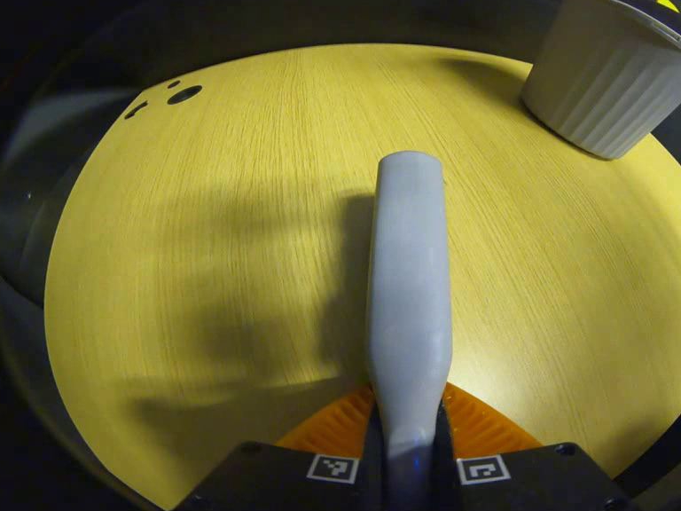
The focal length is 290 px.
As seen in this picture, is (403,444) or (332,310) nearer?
(403,444)

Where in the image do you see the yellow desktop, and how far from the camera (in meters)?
(216, 228), 0.187 meters

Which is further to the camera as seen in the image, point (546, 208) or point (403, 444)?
point (546, 208)

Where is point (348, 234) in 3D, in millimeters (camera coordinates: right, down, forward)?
(5, -15, 181)

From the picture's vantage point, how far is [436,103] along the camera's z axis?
0.801ft

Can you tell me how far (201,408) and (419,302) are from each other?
15.4cm

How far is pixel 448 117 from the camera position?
234mm

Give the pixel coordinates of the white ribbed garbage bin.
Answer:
(614,73)

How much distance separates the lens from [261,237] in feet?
0.600

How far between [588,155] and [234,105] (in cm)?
41.1

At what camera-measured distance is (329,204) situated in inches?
7.50

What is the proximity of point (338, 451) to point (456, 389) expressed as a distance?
0.224 ft

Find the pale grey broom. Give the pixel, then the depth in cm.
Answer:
[409, 290], 11.1 cm

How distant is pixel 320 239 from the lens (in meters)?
0.180

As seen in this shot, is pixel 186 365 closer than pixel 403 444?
No

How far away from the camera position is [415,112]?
0.771 feet

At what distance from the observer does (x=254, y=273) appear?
0.173 meters

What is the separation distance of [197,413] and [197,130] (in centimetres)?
26.7

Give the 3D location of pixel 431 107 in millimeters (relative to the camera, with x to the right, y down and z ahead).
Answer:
(82, -171, 240)

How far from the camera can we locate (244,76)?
0.907ft
